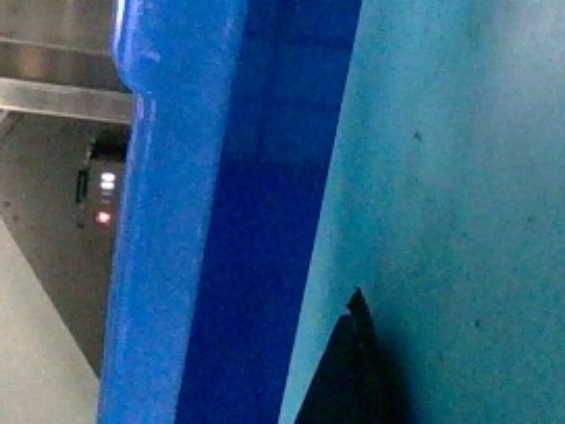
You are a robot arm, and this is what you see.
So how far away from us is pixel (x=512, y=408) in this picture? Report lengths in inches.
Estimated at 2.5 in.
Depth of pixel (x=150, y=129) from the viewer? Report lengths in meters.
Maybe 0.156 m.
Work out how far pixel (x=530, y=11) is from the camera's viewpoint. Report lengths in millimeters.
Roughly 66 mm.
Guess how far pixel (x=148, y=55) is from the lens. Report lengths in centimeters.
That's 14.7 cm.
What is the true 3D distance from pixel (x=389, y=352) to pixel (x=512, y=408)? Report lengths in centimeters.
Roughly 2.5 cm in a straight line.
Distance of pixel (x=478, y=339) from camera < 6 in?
Yes
